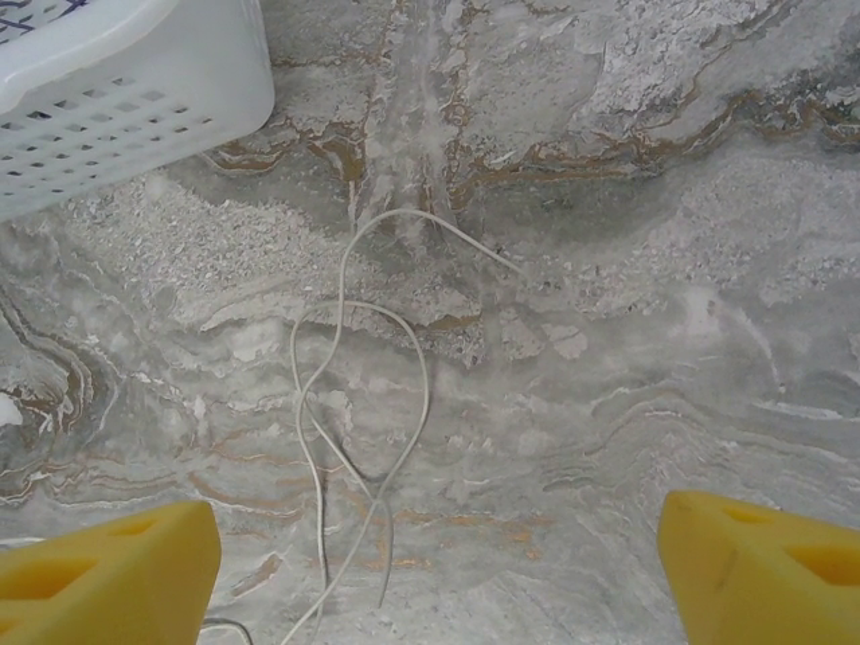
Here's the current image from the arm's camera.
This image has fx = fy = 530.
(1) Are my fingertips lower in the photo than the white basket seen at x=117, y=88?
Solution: yes
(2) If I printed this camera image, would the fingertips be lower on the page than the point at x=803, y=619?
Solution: no
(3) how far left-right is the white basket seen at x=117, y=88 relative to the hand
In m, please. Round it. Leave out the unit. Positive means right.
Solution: -0.10
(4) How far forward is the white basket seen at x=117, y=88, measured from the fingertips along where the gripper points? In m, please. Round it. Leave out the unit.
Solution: 0.10
